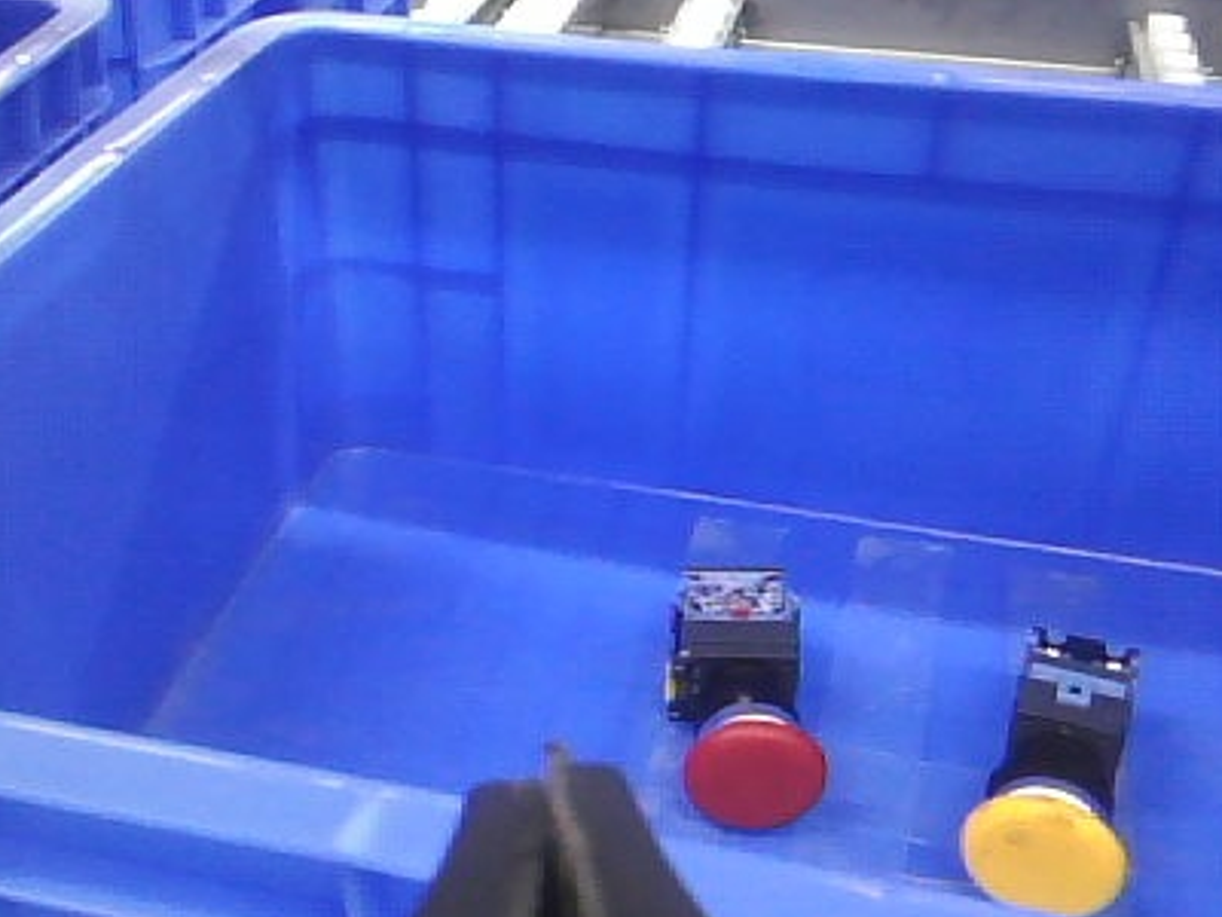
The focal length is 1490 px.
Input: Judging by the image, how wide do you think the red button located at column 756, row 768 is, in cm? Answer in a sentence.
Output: The real width of the red button located at column 756, row 768 is roughly 3.5cm.
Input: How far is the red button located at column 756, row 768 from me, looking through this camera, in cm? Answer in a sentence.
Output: In this image, the depth of the red button located at column 756, row 768 is roughly 37.9cm.
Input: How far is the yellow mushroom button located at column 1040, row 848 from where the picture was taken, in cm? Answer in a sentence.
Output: The yellow mushroom button located at column 1040, row 848 sits 35.4cm from the camera.
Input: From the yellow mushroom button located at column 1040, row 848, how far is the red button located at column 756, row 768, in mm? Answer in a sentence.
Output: The actual distance between the yellow mushroom button located at column 1040, row 848 and the red button located at column 756, row 768 is close to 69mm.
